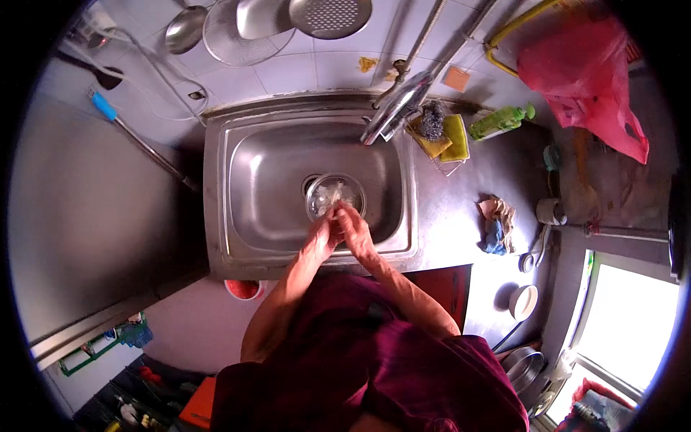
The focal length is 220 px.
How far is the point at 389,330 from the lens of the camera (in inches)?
12.59

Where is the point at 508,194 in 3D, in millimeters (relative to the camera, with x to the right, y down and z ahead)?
(598, -112, 662)

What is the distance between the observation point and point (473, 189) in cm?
63.6

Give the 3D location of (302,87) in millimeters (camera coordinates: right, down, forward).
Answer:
(-131, -396, 545)

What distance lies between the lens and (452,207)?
2.082 feet

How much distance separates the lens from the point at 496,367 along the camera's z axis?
0.239m

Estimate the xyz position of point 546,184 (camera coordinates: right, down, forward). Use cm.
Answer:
(84.9, -17.2, 64.5)

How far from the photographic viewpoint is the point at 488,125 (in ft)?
1.785

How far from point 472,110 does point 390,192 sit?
1.430ft

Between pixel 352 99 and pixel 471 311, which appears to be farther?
pixel 471 311

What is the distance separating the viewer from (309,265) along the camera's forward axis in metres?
0.474

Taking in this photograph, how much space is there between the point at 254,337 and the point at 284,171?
0.563 m

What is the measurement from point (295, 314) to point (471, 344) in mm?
336

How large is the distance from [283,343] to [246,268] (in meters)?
0.360

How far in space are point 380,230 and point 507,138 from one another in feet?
2.007

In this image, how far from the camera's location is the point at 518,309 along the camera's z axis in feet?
2.148

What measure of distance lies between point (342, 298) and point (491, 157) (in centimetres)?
67.8

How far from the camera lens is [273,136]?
2.302ft

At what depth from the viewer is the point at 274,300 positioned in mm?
415
